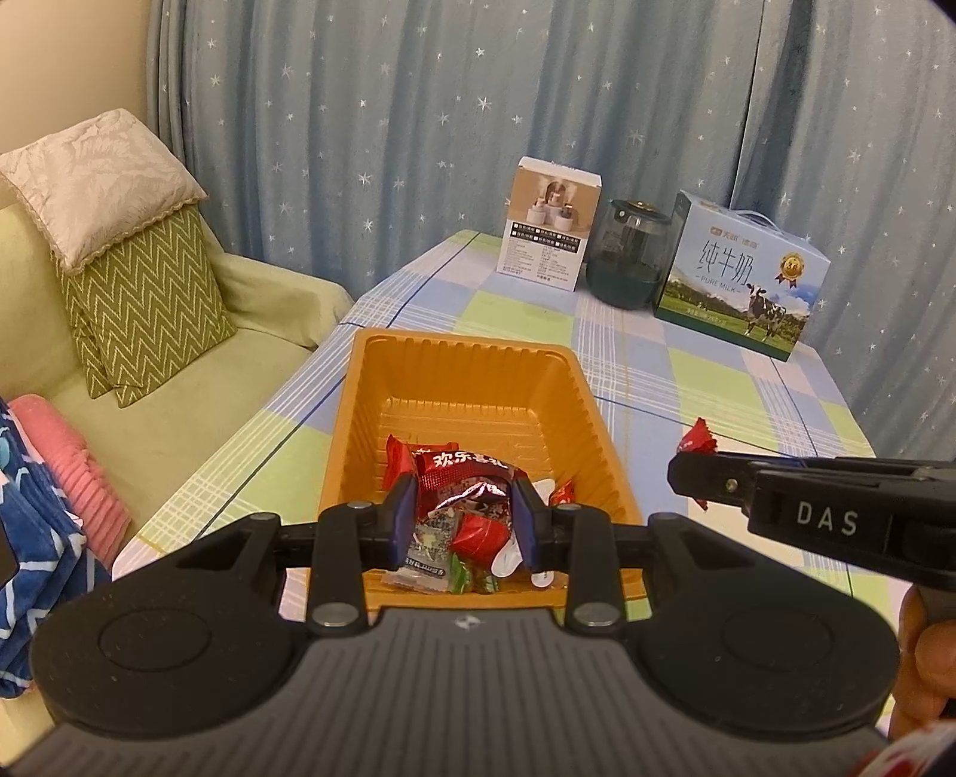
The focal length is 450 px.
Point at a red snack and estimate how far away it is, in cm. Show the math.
Location: (479, 538)
Edges: (458, 528), (500, 549)
Size in the image = sqrt((500 - 458)**2 + (549 - 528)**2) = 47 px
Actual size ~ 3.3 cm
Depth = focal length * actual size / size in the image = 450 * 3.3 / 47 = 31.6 cm
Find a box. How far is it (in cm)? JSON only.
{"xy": [552, 203], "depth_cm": 64.2}
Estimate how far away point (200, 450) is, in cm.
73.9
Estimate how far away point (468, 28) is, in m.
0.69
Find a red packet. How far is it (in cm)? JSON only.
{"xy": [698, 441], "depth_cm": 18.0}
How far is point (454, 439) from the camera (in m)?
0.41
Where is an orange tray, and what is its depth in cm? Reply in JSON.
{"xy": [519, 403], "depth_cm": 45.6}
